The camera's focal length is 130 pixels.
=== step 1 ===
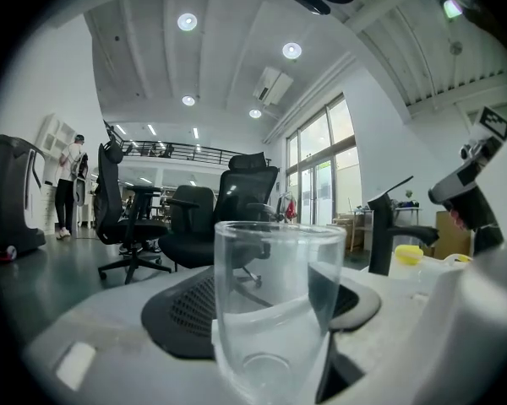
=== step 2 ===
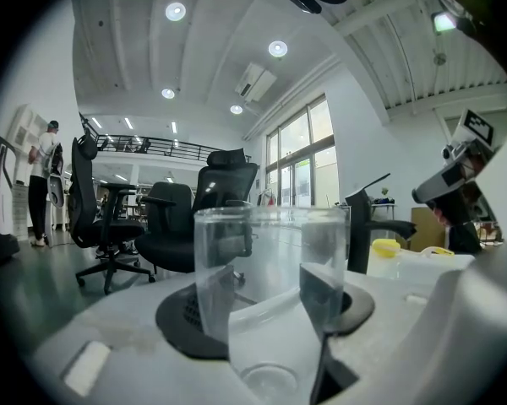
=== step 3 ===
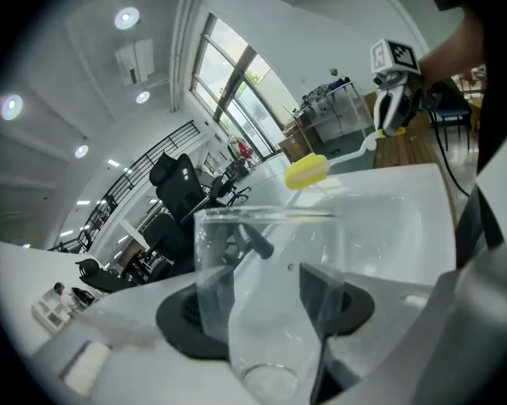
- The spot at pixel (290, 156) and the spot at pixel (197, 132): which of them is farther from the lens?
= spot at pixel (197, 132)
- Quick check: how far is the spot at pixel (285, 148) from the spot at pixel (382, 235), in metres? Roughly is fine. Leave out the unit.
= 2.4
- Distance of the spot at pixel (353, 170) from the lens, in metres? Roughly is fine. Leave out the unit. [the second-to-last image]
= 2.1
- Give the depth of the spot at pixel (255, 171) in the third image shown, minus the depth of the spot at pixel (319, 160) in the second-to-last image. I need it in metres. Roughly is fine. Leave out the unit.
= 0.8
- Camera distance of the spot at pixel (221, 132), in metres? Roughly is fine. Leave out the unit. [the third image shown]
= 4.7
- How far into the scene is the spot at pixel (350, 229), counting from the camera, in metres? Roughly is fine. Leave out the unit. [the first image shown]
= 1.9
